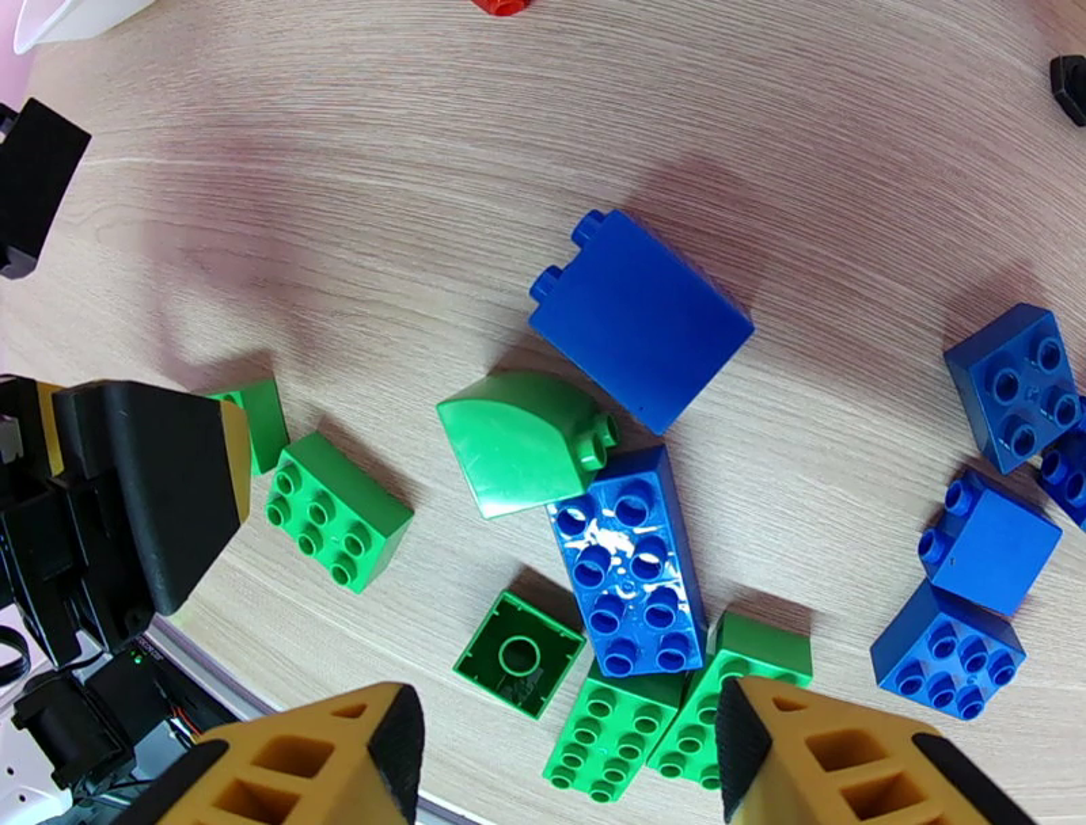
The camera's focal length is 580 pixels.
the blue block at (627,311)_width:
0.038m
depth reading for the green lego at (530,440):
0.132m
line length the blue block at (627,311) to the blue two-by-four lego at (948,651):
0.134m
